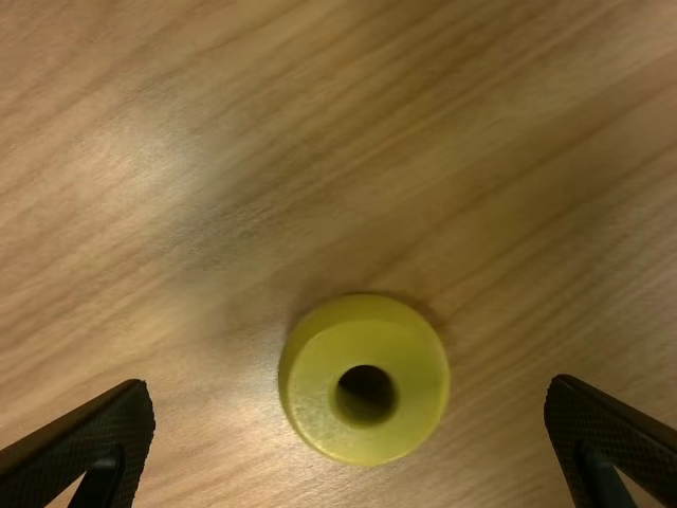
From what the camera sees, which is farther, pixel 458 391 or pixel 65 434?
pixel 458 391

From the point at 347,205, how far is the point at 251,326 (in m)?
0.05

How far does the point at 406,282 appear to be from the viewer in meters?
0.12

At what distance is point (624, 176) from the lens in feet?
0.39

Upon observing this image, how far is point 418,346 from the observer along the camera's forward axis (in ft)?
0.35

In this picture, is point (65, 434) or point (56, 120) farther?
point (56, 120)

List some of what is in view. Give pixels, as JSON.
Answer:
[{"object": "yellow ring", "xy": [307, 387]}]

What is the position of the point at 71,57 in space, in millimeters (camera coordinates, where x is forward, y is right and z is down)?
(114, -75, -54)

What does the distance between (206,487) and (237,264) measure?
7.7 cm

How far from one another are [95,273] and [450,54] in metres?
0.12

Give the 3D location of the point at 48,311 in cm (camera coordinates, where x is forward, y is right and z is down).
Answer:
(12.6, -9.0, 1.8)

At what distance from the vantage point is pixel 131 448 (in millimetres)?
73

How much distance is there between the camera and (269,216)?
121mm

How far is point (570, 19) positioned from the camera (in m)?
0.11

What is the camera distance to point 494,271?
0.407 ft

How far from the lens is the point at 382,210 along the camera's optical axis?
0.12 metres

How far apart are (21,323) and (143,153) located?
6.6cm

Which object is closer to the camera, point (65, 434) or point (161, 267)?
point (65, 434)
